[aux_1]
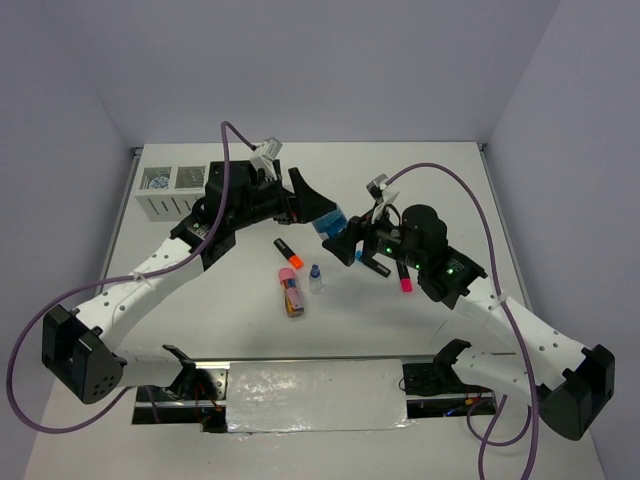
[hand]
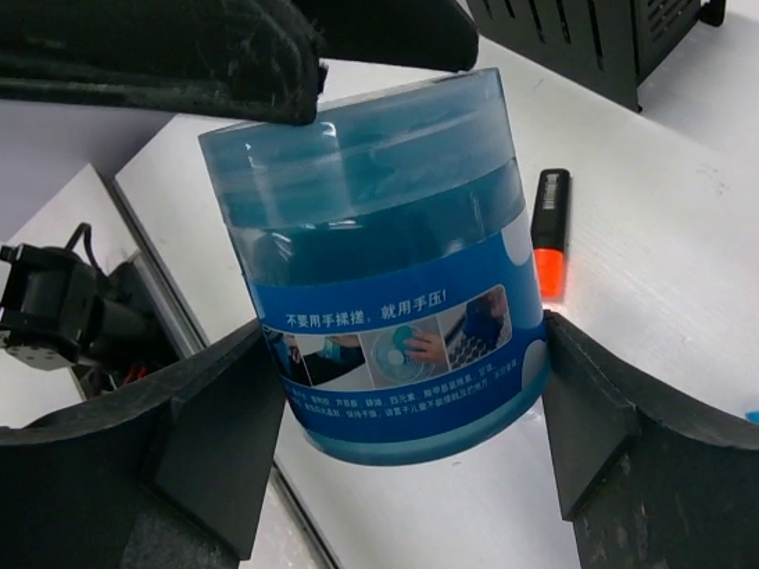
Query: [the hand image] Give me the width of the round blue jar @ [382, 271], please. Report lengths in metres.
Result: 0.061 metres
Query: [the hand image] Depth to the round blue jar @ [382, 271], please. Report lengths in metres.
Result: 0.099 metres
